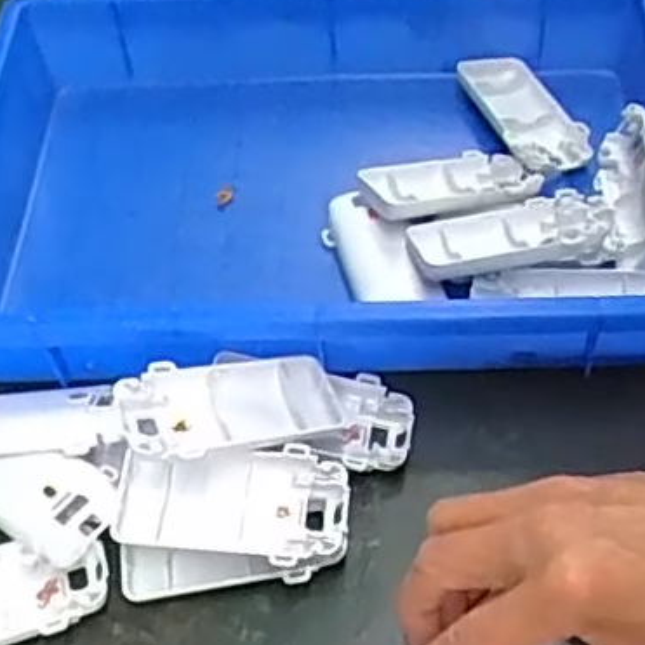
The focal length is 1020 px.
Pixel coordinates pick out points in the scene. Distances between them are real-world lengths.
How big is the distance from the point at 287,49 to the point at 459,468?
0.958 ft

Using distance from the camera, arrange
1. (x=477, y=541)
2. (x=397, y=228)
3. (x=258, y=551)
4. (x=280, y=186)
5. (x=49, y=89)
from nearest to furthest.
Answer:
(x=477, y=541) → (x=258, y=551) → (x=397, y=228) → (x=280, y=186) → (x=49, y=89)

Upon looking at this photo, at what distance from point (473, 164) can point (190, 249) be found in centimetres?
16.3

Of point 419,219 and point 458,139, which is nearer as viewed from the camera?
point 419,219

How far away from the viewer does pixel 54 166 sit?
0.61 m

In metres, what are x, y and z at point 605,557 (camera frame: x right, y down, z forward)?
(0.088, 0.073, 0.309)

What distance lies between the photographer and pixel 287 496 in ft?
1.46

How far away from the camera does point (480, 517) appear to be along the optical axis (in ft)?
1.15

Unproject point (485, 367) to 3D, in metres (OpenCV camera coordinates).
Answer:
(0.079, 0.022, 0.490)

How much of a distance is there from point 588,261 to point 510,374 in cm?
7.3

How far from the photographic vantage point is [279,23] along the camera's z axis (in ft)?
2.01

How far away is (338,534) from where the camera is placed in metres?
0.43

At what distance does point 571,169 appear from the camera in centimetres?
56.7

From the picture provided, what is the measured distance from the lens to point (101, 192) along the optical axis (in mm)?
597

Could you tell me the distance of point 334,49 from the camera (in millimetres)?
623

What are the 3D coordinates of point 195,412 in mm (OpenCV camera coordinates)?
(-55, 40, 449)

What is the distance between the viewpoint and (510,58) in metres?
0.62

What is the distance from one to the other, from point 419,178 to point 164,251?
144mm

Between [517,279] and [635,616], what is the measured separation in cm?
23.2

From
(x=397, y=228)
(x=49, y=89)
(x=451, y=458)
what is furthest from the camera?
(x=49, y=89)

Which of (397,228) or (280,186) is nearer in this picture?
(397,228)

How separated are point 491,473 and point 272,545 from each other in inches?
4.28

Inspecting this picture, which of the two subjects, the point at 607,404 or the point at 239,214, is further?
the point at 239,214
